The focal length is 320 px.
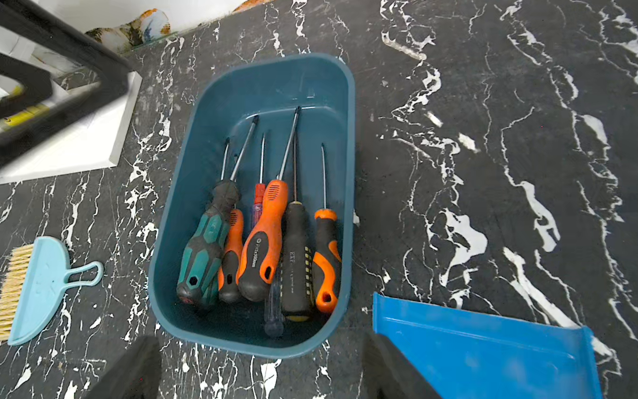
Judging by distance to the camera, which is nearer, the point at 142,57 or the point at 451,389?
the point at 451,389

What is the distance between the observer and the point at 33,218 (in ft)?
1.32

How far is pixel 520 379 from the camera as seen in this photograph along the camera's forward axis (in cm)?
24.1

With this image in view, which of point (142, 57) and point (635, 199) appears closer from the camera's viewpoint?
point (635, 199)

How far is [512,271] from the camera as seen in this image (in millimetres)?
266

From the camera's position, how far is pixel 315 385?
0.26 meters

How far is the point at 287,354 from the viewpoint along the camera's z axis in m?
0.21

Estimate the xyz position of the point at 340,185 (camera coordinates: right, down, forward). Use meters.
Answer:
(0.018, -0.013, 0.315)

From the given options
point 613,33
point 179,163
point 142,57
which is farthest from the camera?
point 142,57

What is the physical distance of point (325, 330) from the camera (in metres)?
0.21

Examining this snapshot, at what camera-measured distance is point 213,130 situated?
0.33 meters

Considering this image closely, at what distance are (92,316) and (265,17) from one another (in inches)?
16.87

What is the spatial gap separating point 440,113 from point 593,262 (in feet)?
0.49

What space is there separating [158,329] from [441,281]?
0.26 m

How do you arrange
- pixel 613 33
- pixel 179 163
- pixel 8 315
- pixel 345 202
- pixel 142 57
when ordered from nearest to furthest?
pixel 345 202 → pixel 179 163 → pixel 613 33 → pixel 8 315 → pixel 142 57

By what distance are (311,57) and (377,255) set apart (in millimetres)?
181

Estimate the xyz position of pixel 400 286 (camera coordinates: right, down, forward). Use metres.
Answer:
(0.062, 0.063, 0.276)

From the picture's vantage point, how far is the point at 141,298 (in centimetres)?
31.9

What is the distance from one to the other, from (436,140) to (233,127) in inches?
8.53

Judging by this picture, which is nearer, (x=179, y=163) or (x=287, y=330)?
(x=287, y=330)

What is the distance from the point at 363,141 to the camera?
332mm

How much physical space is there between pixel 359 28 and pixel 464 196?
228 mm

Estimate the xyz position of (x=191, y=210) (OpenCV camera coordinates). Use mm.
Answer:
(-128, 10, 298)
